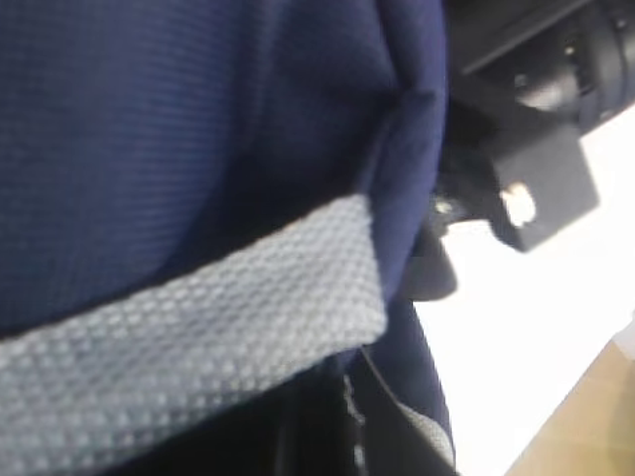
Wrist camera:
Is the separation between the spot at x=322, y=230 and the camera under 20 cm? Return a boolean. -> true
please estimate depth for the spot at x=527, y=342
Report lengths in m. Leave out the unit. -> 0.377
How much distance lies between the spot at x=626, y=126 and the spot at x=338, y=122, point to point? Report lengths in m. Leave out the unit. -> 0.391
